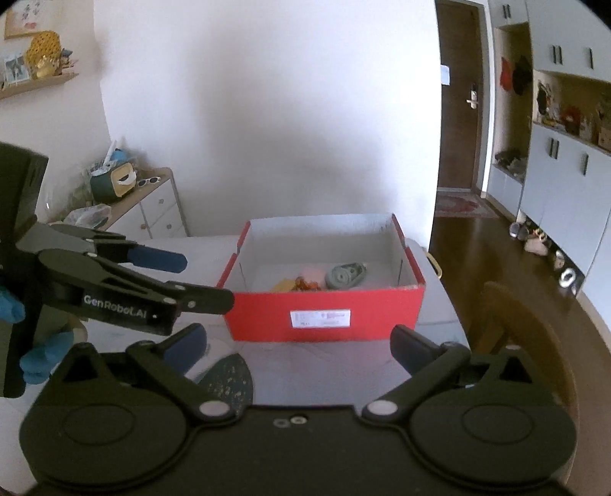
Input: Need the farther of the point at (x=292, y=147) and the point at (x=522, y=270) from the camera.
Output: point at (x=522, y=270)
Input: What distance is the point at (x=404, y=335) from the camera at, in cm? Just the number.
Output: 10.9
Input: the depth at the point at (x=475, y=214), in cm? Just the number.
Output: 221.5
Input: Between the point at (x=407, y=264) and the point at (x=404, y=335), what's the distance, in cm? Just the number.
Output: 31.4
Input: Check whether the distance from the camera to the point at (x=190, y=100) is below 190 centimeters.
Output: Yes
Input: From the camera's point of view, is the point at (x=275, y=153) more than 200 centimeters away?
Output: No
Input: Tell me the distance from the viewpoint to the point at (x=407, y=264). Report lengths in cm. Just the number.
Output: 40.0
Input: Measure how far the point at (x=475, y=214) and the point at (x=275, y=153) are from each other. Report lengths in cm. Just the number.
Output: 198.9
